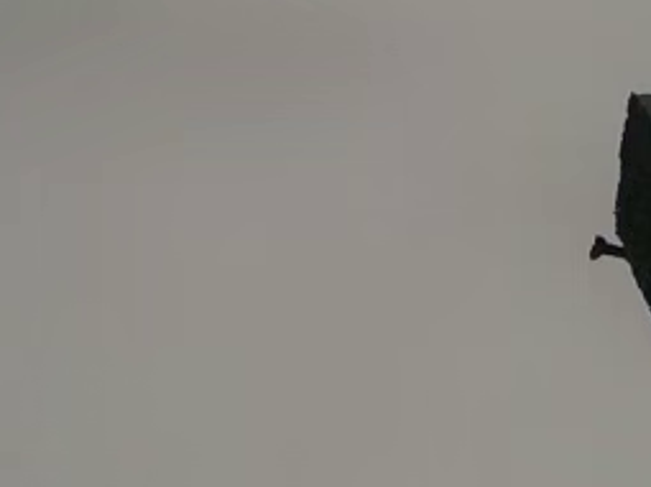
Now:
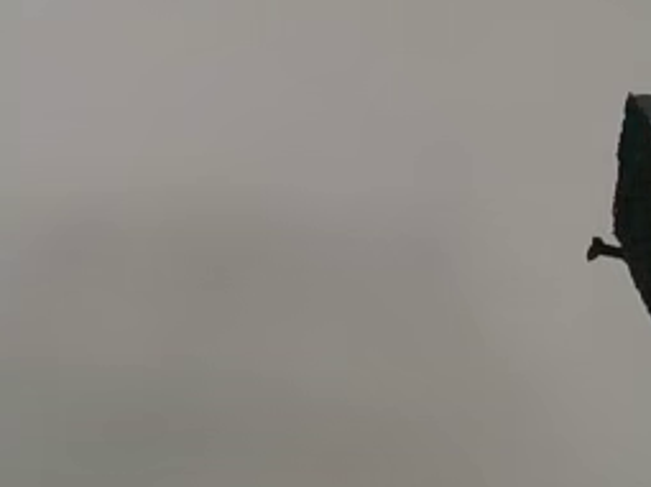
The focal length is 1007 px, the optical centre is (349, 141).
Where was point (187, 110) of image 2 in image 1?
[75, 252]
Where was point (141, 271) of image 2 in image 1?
[10, 484]
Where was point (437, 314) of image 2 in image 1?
out of view
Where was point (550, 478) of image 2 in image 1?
out of view
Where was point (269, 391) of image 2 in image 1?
out of view
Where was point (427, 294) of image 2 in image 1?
out of view
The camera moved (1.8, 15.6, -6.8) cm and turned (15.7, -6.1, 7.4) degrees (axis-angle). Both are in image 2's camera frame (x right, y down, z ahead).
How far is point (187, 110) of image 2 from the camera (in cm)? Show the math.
Same point in image 1: (75, 252)
Lens distortion: small
With the camera's turn undone = (75, 252) rotated by (-15.7, 6.1, -7.4) degrees = (207, 571)
Shift in y = 571 - 110 = 461 px
Pixels from centre = 571 - 141 = 430 px
Depth = (focal length * move down - pixels from centre * move ahead) / shift = (1007 * 15.6 - 430 * (-6.8)) / 461 = (15709.2 - (-2924)) / 461 = 18633.2 / 461 = 40.4 cm
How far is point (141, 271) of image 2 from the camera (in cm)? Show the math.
Same point in image 1: (10, 484)
Lens distortion: small
With the camera's turn undone = (10, 484) rotated by (-15.7, 6.1, -7.4) degrees = (156, 858)
Shift in y = 858 - 271 = 587 px
Pixels from centre = 858 - 141 = 717 px
Depth = (focal length * move down - pixels from centre * move ahead) / shift = (1007 * 15.6 - 717 * (-6.8)) / 587 = (15709.2 - (-4875.6)) / 587 = 20584.8 / 587 = 35.1 cm
